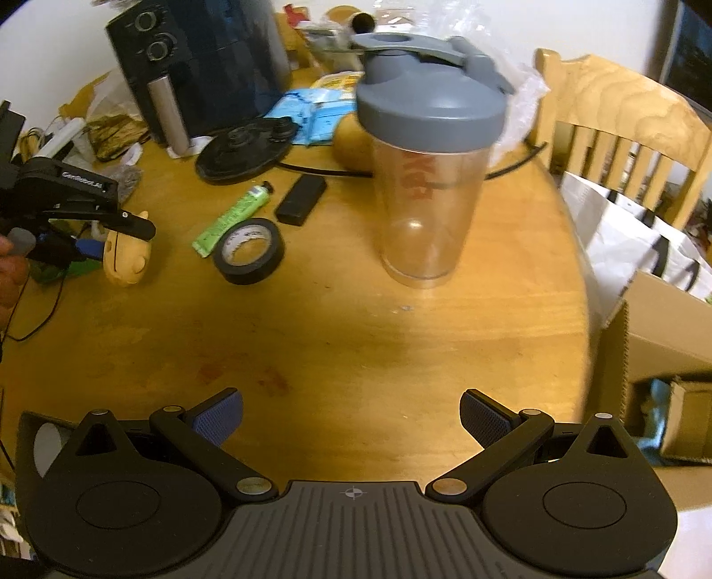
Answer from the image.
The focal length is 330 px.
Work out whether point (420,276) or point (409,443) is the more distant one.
Point (420,276) lies farther out.
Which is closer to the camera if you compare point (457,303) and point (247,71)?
Point (457,303), it seems.
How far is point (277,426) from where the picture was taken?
That's 234 millimetres.
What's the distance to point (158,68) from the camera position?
Roughly 320 millimetres.
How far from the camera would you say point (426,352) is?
Somewhere near 244 millimetres.
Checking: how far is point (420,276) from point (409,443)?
Close to 127 millimetres.
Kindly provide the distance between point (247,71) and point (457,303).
Looks like 437 millimetres.
